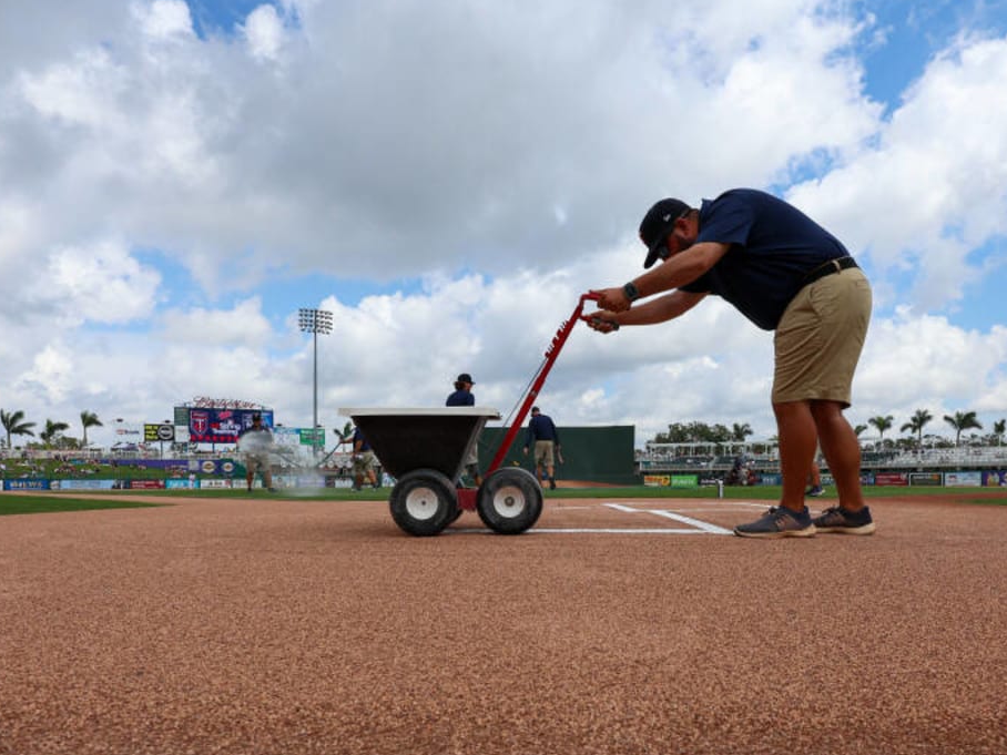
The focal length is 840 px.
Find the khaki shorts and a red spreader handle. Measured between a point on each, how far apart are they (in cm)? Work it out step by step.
Khaki shorts: pixel (821, 339), depth ~ 313.9 cm
Red spreader handle: pixel (538, 383), depth ~ 362.1 cm
Offset across the image ~ 105.9 cm
Depth offset = 362.1 - 313.9 = 48.2 cm
Distance = sqrt(offset across the image**2 + depth offset**2) = sqrt(105.9**2 + 48.2**2) = 116.4 cm
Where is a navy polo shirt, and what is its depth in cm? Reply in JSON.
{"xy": [760, 253], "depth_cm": 321.9}
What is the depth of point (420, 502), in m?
3.562
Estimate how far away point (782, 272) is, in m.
3.223
